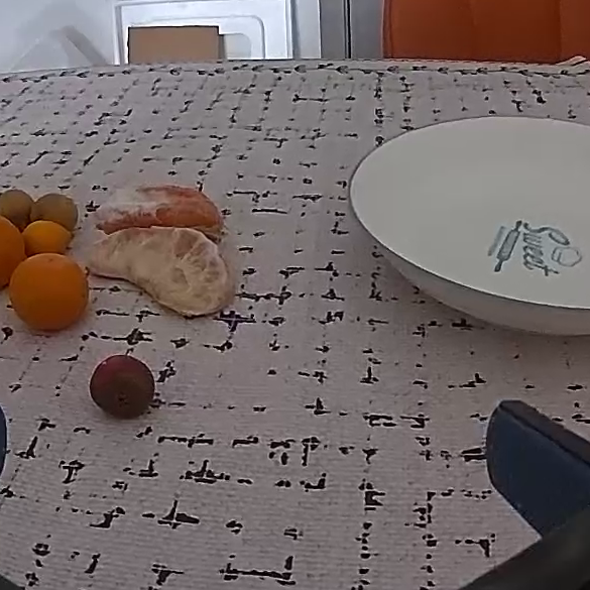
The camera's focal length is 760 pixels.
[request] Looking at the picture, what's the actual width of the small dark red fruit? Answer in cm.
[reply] 2.6
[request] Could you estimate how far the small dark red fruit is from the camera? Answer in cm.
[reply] 29.4
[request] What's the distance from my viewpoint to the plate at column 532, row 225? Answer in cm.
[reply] 40.1
